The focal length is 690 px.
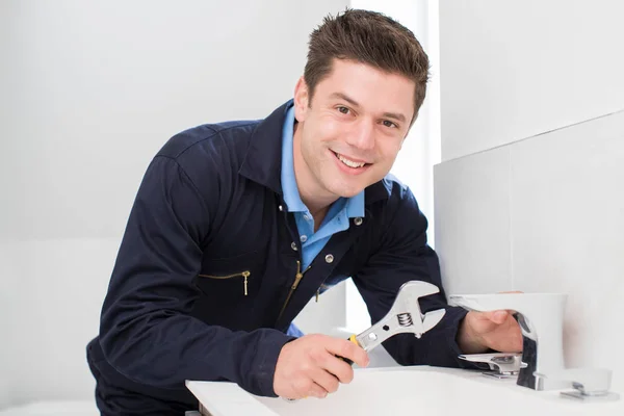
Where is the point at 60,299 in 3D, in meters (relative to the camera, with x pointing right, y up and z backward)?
(-0.70, -0.25, -1.93)

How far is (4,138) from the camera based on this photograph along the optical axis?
74.9 inches

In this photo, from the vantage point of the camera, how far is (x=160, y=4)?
6.56 feet

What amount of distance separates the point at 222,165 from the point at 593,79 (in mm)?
556

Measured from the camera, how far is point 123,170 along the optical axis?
196 cm

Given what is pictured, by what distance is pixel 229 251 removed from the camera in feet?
3.76

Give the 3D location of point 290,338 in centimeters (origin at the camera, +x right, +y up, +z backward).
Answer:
(-3, -16, -87)

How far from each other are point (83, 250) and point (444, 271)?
1.11 metres

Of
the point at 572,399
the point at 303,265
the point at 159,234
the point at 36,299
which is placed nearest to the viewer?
the point at 572,399

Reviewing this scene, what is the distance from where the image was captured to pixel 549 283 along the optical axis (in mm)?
972

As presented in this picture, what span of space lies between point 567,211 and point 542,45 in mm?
256

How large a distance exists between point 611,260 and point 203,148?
0.62 m

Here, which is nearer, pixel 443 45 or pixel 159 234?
pixel 159 234

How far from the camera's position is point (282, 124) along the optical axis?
1.20 meters

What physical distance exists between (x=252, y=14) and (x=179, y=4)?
8.4 inches

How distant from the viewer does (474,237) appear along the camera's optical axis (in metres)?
1.17

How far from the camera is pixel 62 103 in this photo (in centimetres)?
193

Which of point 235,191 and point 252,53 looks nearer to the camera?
point 235,191

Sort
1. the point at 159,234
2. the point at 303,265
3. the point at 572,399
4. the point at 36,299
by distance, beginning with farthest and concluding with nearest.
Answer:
the point at 36,299
the point at 303,265
the point at 159,234
the point at 572,399

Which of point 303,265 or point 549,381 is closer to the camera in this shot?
point 549,381

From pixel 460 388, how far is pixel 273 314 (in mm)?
406

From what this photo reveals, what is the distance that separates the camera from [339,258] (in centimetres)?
123

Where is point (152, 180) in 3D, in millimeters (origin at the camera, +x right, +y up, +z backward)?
(-244, 42, -1056)
